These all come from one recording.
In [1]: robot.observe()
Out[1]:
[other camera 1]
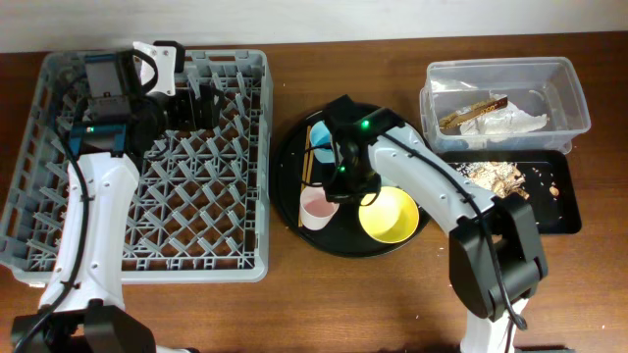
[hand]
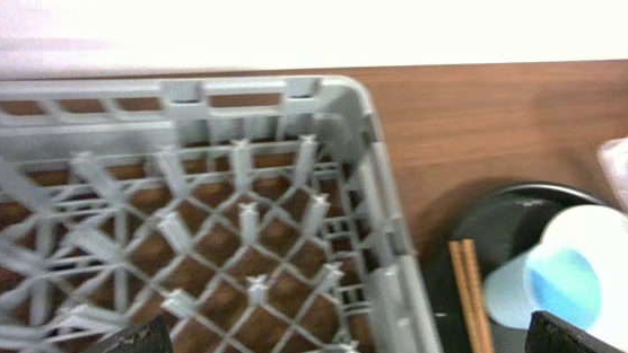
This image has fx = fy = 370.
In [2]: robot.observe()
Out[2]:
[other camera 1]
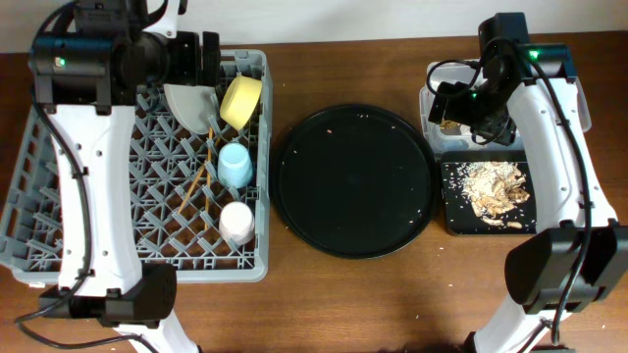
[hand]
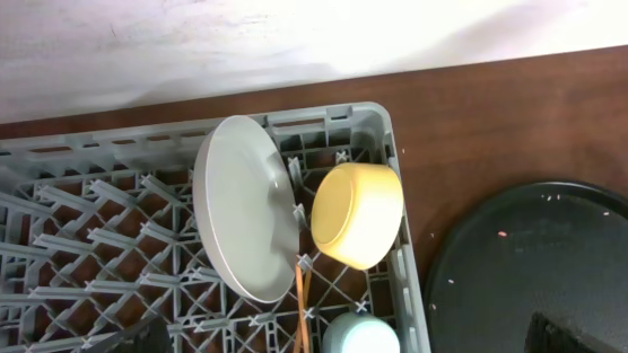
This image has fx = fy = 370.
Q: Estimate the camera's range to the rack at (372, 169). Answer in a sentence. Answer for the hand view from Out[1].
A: That's 30.2 cm.
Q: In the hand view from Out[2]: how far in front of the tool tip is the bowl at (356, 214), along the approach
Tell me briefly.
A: The bowl at (356, 214): 23.7 cm.
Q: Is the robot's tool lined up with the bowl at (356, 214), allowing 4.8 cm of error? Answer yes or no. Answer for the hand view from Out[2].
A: no
